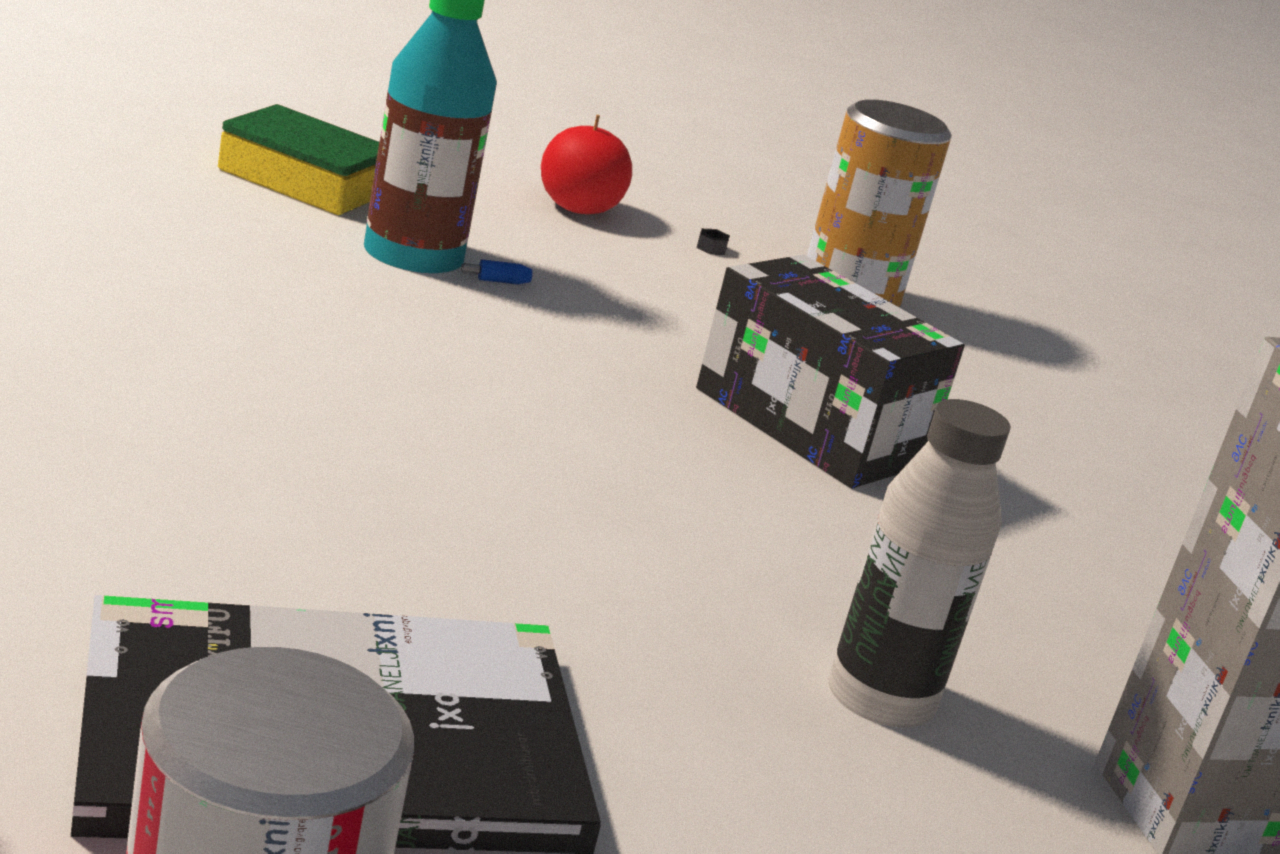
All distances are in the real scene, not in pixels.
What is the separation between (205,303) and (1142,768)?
20.95 inches

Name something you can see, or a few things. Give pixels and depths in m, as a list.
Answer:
- plug [499, 271]: 1.086 m
- nut [713, 241]: 1.204 m

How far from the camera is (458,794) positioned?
0.65 m

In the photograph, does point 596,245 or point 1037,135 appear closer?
point 596,245

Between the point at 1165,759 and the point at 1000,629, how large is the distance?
0.14m

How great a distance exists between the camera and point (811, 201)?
4.419 feet

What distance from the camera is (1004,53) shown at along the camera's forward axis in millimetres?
1891

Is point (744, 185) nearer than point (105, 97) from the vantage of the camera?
No

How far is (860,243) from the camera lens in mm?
1144

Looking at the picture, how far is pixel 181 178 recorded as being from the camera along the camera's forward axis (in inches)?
44.54

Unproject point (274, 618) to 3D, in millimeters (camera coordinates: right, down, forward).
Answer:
(-141, 74, 720)

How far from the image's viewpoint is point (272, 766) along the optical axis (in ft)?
1.61

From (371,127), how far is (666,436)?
0.43m

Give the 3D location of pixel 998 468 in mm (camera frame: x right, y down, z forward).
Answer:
(195, 23, 1014)

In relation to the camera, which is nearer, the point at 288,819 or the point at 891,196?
the point at 288,819

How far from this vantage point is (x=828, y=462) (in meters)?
0.96

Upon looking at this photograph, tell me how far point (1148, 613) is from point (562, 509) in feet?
0.95

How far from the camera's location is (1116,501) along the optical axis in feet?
3.31
